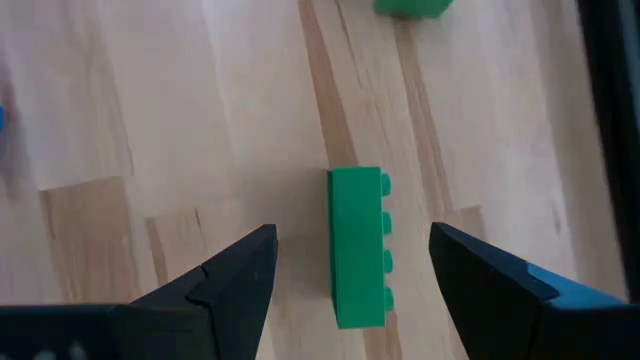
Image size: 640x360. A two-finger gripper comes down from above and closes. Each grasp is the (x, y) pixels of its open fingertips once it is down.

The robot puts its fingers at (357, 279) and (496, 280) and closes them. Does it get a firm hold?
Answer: No

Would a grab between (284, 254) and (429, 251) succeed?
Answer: Yes

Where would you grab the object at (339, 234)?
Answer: [[305, 238], [409, 234]]

